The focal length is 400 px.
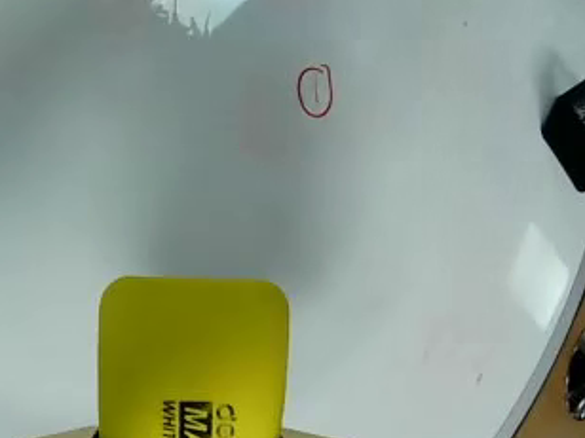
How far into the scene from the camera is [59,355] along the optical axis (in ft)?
0.614

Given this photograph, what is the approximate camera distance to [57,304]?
0.634ft

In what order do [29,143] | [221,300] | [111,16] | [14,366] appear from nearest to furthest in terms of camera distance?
1. [221,300]
2. [14,366]
3. [29,143]
4. [111,16]

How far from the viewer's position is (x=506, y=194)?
27.6 centimetres

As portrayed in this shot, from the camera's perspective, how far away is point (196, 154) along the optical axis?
0.754ft

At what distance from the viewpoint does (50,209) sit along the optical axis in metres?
0.204

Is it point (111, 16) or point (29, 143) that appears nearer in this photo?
point (29, 143)

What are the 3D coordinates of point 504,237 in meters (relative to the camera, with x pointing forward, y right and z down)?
(0.268, 0.159, 0.009)

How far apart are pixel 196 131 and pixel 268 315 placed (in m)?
0.166

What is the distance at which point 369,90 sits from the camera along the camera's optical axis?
0.267m

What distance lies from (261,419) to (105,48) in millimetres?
251

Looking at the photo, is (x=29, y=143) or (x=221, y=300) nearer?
(x=221, y=300)

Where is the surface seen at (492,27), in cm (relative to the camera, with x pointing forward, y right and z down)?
(32.2, 20.5, -18.4)

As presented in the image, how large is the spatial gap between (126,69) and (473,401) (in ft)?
1.056

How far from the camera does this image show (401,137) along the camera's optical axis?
0.864 feet

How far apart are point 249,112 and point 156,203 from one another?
81 millimetres

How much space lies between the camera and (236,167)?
23.3 centimetres

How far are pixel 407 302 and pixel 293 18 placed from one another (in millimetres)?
208

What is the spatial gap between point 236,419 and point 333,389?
147mm

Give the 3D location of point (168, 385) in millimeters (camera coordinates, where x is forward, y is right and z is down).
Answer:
(83, -27, 38)

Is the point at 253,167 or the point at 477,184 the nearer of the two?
the point at 253,167

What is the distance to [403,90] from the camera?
27.4 cm

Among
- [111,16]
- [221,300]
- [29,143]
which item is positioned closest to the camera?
[221,300]
